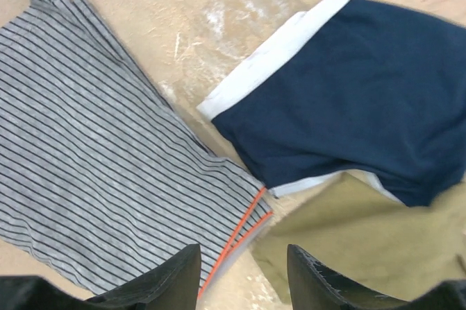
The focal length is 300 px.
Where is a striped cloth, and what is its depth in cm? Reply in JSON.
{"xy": [86, 177], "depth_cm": 24.5}
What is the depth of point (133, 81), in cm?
24.4
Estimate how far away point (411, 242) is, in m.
0.239
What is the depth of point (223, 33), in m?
0.250
